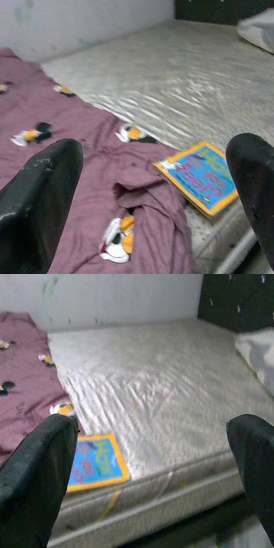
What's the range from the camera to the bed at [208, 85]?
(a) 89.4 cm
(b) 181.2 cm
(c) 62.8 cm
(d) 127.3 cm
(a)
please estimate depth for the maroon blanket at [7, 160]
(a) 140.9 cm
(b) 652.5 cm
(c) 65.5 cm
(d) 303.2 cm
(c)
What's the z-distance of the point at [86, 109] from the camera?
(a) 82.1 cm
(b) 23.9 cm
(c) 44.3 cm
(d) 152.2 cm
(a)
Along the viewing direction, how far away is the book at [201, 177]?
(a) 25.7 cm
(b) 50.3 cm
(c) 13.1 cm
(b)
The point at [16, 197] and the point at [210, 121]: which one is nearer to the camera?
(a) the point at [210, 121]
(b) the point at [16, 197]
(b)
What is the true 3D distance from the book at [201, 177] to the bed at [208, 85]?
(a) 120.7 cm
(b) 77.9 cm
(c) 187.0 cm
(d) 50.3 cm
(d)
